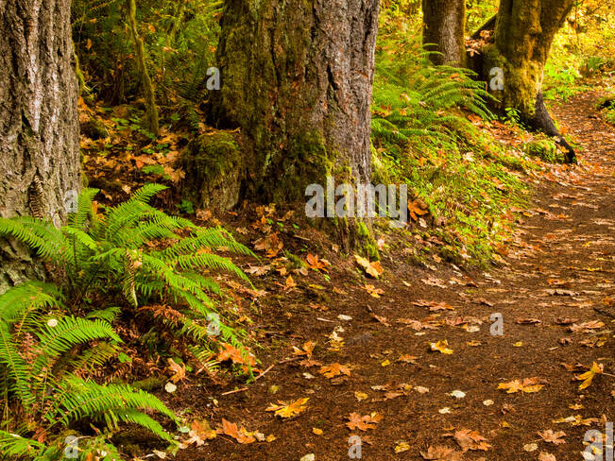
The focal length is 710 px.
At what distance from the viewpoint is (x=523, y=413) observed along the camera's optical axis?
405 cm

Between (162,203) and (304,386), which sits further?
(162,203)

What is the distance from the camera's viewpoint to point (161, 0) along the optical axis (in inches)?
322

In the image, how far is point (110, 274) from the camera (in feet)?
14.6

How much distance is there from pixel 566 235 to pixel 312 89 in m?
4.28

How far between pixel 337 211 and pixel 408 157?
8.14 ft

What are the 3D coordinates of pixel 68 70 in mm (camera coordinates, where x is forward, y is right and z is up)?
(4489, -1462, 982)

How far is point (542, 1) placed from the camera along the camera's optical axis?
39.8ft

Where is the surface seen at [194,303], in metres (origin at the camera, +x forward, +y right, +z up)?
(4.47, -0.70, -0.46)

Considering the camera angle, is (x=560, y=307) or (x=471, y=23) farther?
(x=471, y=23)

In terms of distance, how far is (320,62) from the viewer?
6.02 m

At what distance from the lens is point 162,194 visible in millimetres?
5958

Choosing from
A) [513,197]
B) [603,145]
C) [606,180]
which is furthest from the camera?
[603,145]

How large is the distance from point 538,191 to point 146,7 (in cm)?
598

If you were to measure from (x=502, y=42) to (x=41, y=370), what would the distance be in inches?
427

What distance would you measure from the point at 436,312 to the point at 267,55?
2.58 meters

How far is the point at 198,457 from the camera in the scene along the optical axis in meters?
3.80

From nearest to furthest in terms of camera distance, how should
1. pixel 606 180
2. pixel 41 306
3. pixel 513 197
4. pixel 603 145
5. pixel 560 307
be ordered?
pixel 41 306 < pixel 560 307 < pixel 513 197 < pixel 606 180 < pixel 603 145

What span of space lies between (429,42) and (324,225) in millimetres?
6814

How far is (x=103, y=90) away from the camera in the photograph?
748 centimetres

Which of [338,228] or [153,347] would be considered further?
[338,228]

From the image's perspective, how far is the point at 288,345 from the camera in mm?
5008

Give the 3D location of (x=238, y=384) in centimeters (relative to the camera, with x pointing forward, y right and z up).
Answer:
(449, -43, -98)
